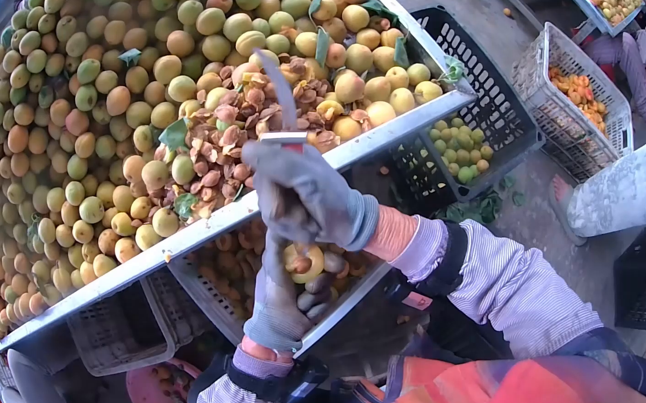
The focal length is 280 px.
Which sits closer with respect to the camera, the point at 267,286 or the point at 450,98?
the point at 267,286

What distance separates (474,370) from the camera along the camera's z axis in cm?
19.7

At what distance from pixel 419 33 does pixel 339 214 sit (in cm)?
32.7

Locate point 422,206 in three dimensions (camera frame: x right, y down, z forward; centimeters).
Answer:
(28.5, 1.8, 77.6)

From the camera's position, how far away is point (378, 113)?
36.0 cm

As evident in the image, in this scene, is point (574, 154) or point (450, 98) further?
point (574, 154)

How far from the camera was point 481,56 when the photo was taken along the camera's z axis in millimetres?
590

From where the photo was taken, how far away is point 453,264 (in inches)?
9.44

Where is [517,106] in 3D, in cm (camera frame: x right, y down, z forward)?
(51.0, -23.9, 57.8)

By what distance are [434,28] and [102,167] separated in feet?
2.902

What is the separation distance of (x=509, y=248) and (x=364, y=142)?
0.678ft

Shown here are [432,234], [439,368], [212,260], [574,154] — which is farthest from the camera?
[574,154]

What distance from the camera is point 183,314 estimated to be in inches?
23.10

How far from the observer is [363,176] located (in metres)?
0.814

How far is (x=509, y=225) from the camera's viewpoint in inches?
31.75

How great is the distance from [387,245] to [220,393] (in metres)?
0.239

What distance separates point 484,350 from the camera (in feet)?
1.001

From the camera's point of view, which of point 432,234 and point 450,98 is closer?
point 432,234

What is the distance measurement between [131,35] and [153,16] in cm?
6.1

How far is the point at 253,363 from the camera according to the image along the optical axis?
24.6 centimetres

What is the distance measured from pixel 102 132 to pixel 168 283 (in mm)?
422

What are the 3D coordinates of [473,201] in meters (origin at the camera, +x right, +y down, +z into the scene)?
(0.477, 0.006, 0.805)

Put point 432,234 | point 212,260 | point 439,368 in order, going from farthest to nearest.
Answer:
1. point 212,260
2. point 439,368
3. point 432,234
